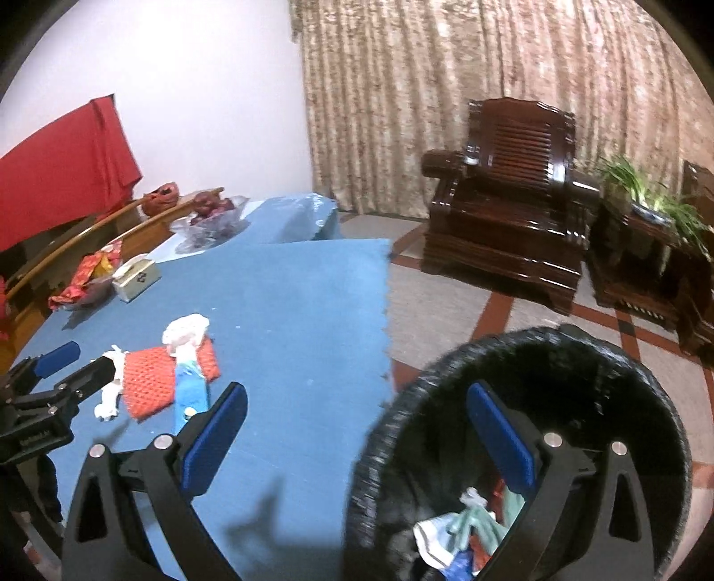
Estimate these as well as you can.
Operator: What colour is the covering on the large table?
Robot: The table covering is blue.
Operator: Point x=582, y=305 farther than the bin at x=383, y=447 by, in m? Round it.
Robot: Roughly 0.85 meters farther from the camera.
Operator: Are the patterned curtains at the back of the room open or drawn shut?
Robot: Drawn shut
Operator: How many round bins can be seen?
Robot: One
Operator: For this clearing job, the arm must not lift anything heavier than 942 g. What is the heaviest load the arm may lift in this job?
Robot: 942 g
